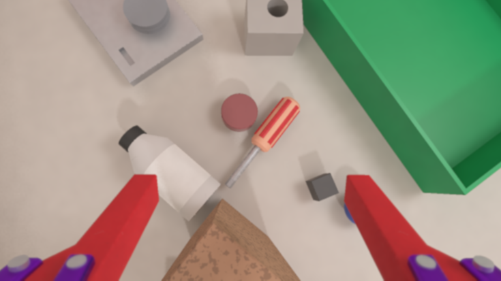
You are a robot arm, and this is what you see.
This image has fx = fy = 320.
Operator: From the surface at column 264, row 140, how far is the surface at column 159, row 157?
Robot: 12.1 cm
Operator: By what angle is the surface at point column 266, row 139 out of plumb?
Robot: 82 deg
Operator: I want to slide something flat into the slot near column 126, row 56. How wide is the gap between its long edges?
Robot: 0.7 cm
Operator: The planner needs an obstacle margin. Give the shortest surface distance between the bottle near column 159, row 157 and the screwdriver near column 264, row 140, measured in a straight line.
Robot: 0.6 cm
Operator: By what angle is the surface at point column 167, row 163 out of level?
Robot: 14 deg
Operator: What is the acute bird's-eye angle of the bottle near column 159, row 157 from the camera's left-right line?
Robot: 40 deg
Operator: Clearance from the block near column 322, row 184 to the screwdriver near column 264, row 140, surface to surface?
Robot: 5.8 cm
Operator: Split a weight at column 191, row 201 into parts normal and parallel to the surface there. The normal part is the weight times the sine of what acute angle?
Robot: 77 deg
